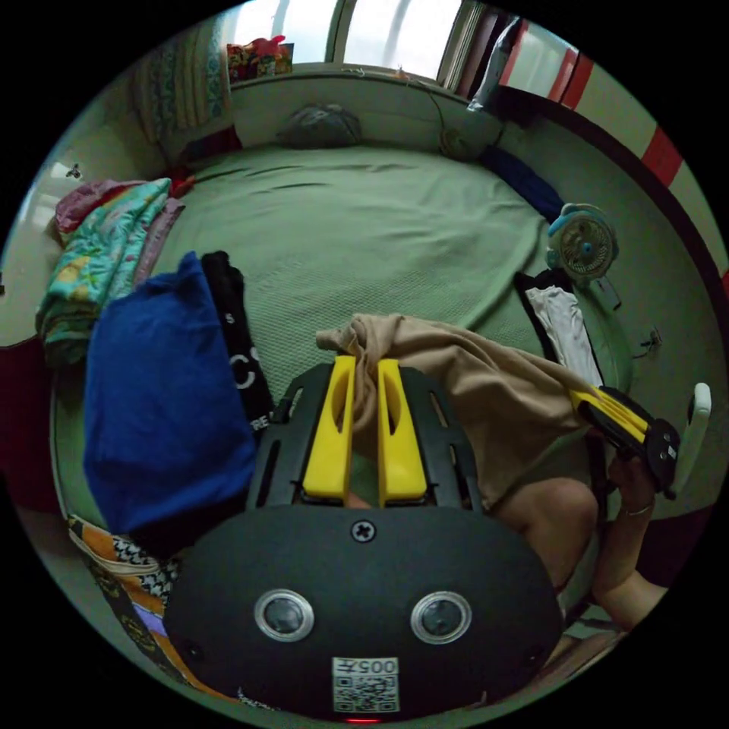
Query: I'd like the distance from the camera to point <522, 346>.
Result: about 0.445 m
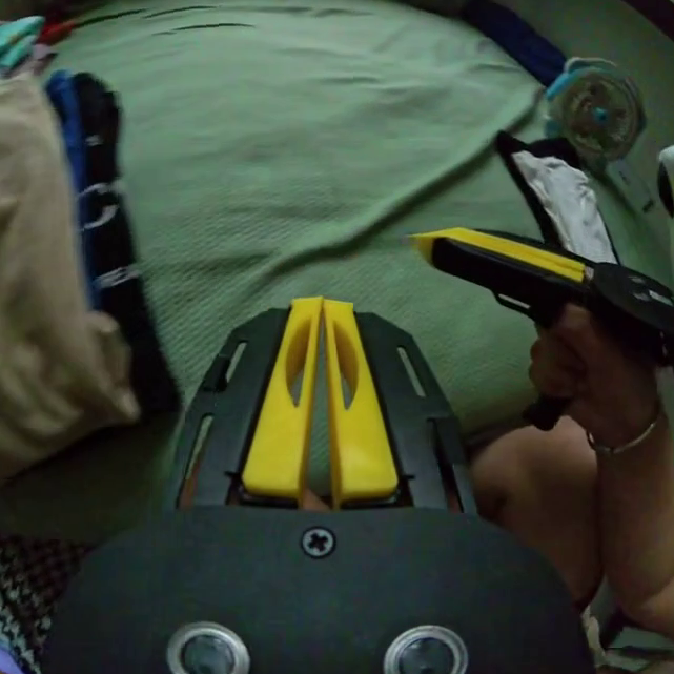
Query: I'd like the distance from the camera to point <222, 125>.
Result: about 0.352 m
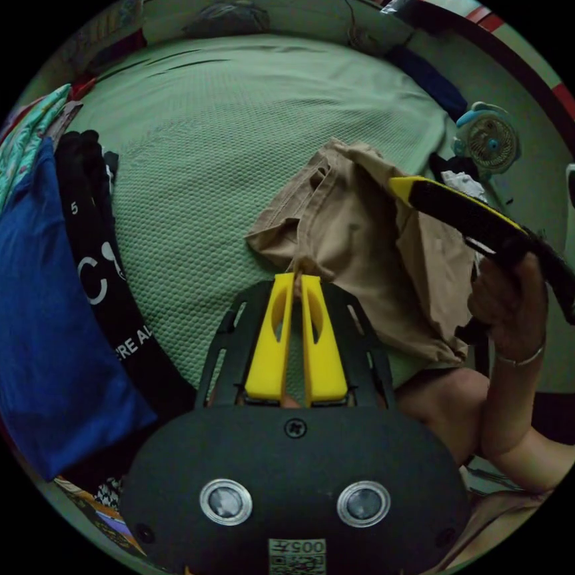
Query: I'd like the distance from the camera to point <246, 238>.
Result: about 0.237 m
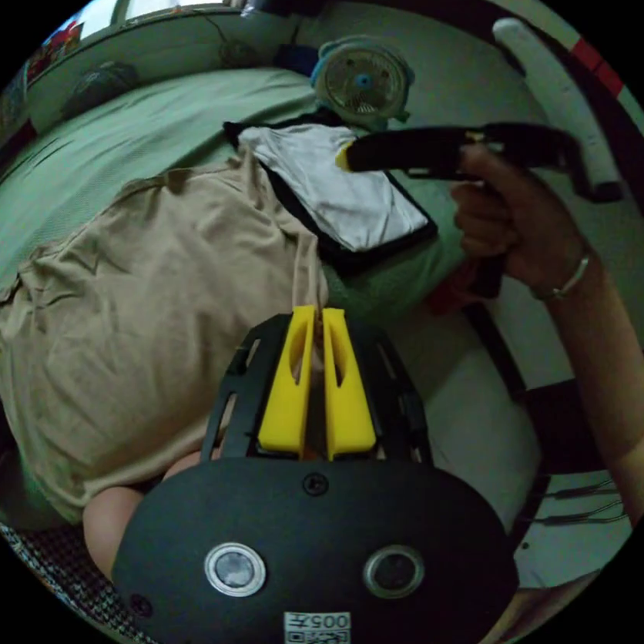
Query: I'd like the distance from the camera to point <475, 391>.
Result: about 1.097 m
